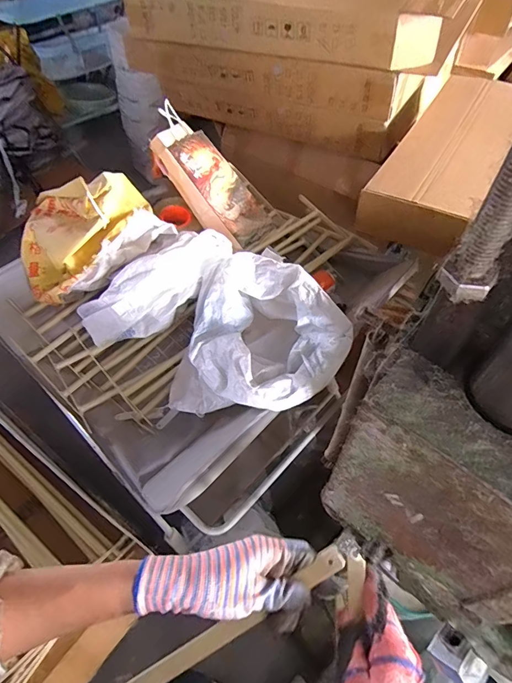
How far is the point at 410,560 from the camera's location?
0.206 meters

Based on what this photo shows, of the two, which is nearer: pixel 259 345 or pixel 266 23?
pixel 259 345

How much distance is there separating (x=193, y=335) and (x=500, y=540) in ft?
2.163

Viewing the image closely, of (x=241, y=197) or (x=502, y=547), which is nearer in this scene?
(x=502, y=547)

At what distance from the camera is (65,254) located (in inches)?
32.42

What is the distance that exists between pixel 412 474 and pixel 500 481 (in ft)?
0.105

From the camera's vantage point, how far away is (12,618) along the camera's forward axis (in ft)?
1.100

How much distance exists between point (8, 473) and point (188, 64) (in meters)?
1.492

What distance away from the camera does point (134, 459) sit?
2.594 ft

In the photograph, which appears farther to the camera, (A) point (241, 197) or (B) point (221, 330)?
(A) point (241, 197)

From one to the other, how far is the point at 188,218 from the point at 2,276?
43.9 centimetres

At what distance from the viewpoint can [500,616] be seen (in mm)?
176

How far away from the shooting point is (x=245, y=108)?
51.63 inches

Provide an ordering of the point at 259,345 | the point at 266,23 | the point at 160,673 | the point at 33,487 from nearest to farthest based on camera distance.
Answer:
the point at 160,673, the point at 259,345, the point at 266,23, the point at 33,487

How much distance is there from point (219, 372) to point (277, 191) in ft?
3.196

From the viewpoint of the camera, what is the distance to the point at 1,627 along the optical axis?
0.332 m

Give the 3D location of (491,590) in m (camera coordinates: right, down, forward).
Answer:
(0.094, 0.100, 0.166)

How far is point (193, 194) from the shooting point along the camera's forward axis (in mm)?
964

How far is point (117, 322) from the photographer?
811 millimetres

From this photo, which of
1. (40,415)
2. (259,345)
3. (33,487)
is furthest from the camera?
(40,415)

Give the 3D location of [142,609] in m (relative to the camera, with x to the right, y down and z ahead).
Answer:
(-0.097, 0.229, 0.352)

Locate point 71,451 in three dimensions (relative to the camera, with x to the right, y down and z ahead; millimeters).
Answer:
(-998, 595, 2237)

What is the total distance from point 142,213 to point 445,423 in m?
0.843
